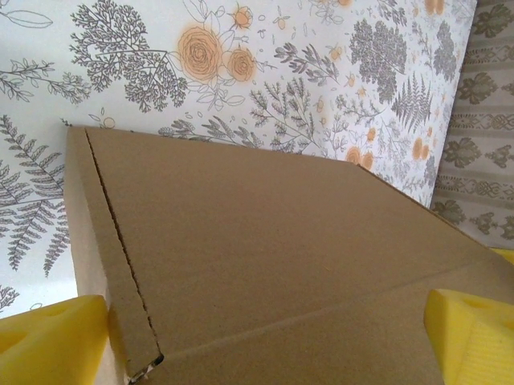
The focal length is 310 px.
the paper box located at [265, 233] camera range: 6 inches
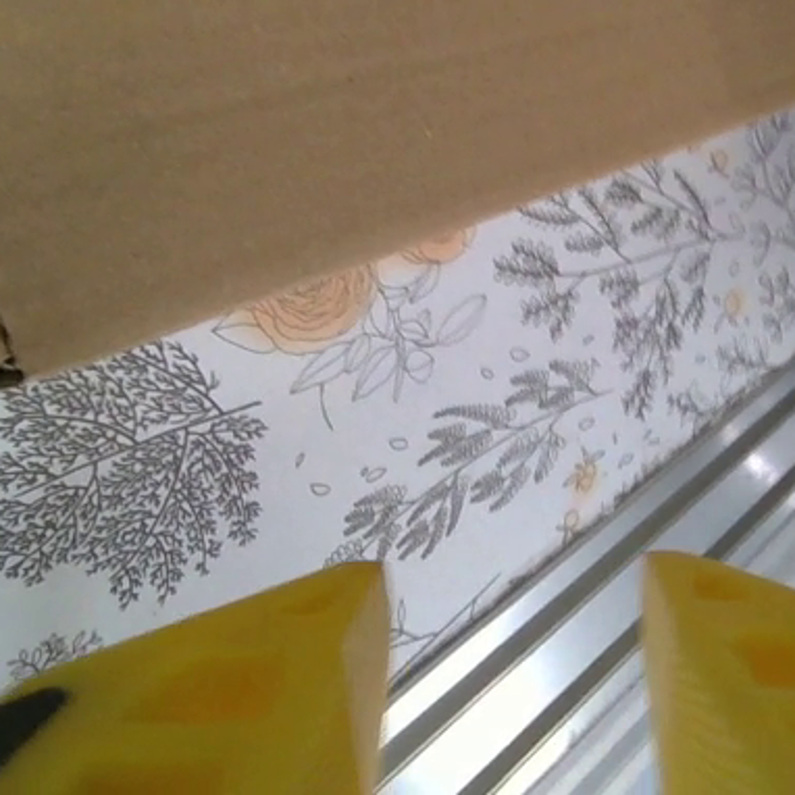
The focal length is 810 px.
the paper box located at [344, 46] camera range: 6 inches
